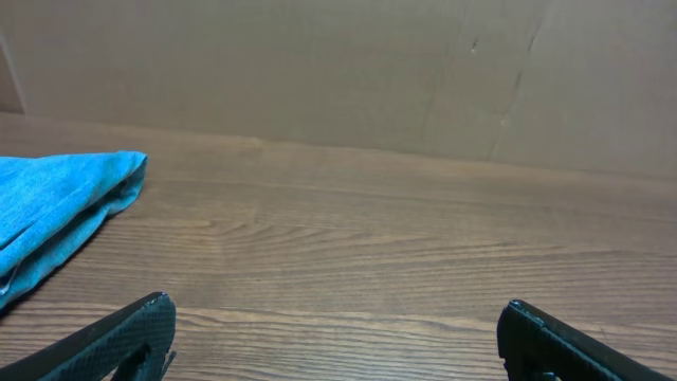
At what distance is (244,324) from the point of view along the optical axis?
285 millimetres

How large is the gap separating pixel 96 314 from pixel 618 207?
71.6 centimetres

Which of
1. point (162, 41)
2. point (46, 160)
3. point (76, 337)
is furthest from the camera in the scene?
point (162, 41)

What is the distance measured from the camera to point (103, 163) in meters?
0.371

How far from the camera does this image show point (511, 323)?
0.090m

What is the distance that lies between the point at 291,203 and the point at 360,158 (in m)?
0.189

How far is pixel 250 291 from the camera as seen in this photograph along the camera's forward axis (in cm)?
31.5

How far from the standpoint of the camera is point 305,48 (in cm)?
54.7

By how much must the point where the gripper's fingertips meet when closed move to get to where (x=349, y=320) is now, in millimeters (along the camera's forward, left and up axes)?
(207, -10, -80)

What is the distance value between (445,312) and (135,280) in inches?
11.28

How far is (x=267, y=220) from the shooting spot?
40.8 centimetres

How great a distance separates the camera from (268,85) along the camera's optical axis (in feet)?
1.872

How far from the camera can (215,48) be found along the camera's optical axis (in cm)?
53.6

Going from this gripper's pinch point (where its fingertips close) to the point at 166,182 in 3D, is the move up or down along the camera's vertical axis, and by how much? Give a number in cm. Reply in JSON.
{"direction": "up", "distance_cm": 4.5}

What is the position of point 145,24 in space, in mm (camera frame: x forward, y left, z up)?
(512, 292, 250)

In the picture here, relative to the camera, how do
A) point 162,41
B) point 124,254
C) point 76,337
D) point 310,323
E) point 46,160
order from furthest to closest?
1. point 162,41
2. point 46,160
3. point 124,254
4. point 310,323
5. point 76,337

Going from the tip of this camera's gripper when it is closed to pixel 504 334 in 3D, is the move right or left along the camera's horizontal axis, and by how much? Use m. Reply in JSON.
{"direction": "right", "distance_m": 0.046}

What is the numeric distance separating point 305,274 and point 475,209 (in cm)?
28.4

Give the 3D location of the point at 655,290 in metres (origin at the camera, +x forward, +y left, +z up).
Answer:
(0.391, -0.363, -0.115)

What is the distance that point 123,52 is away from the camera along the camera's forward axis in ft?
1.731

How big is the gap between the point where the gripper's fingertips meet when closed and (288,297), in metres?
0.233

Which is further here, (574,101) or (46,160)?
(574,101)

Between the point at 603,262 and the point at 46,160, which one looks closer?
the point at 46,160

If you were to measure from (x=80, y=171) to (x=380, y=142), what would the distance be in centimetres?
45.2

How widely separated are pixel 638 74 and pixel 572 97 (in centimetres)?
11.9

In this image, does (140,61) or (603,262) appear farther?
(140,61)

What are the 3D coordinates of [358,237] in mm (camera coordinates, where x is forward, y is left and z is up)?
(404, -22, -55)
